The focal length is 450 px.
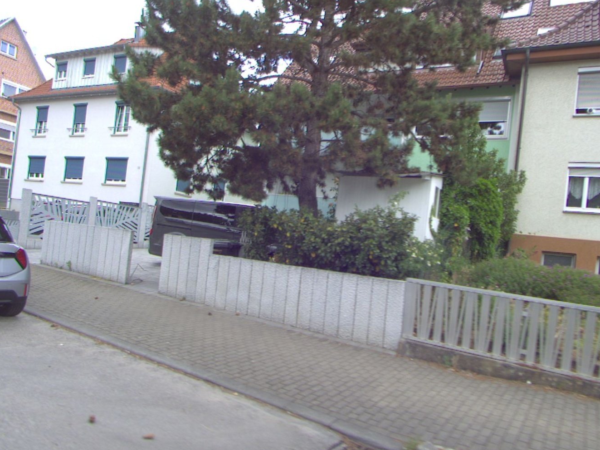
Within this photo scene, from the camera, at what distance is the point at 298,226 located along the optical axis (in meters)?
7.99

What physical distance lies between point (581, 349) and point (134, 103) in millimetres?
7737

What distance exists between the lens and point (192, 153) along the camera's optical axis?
9065mm

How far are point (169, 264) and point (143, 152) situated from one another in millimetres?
15339

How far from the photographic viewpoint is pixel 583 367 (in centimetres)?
520

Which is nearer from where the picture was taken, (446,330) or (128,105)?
(446,330)

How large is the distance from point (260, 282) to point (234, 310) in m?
0.75

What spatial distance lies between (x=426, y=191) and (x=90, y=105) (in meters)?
22.4

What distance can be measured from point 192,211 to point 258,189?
484 cm

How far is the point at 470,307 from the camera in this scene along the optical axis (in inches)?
232

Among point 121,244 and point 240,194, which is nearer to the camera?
point 240,194

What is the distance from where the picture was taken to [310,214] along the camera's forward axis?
8.24 metres

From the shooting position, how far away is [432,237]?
859 cm

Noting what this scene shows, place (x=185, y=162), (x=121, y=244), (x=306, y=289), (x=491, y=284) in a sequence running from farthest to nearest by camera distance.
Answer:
(x=121, y=244) → (x=185, y=162) → (x=491, y=284) → (x=306, y=289)

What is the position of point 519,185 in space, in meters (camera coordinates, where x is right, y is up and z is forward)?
(6.84, 1.20, 13.77)

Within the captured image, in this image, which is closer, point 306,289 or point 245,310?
point 306,289

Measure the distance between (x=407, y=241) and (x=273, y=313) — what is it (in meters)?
2.56

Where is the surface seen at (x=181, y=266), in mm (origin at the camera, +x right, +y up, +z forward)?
(-2322, -793, 8897)

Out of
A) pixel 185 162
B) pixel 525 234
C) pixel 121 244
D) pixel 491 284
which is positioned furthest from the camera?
pixel 525 234

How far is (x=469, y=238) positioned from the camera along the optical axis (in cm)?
988

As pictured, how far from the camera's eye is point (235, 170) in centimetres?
930

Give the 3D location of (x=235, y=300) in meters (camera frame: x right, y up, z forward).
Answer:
(-1.16, -1.32, 8.08)

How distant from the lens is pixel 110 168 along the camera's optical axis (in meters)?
24.0
